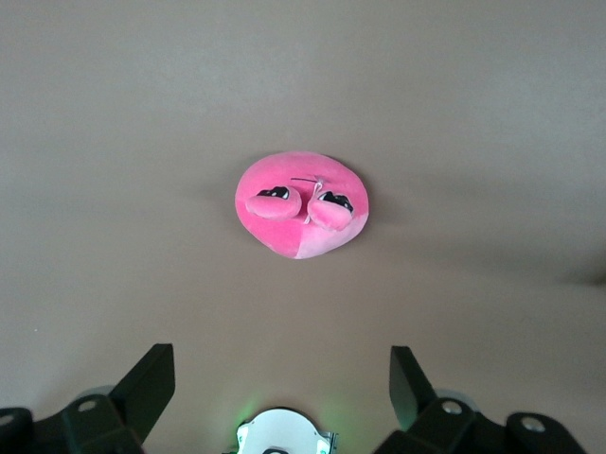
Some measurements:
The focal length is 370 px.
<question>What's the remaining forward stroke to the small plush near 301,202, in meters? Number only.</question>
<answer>0.288</answer>
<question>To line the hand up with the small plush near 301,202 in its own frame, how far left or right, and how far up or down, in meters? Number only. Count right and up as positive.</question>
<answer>[0.005, 0.071]</answer>
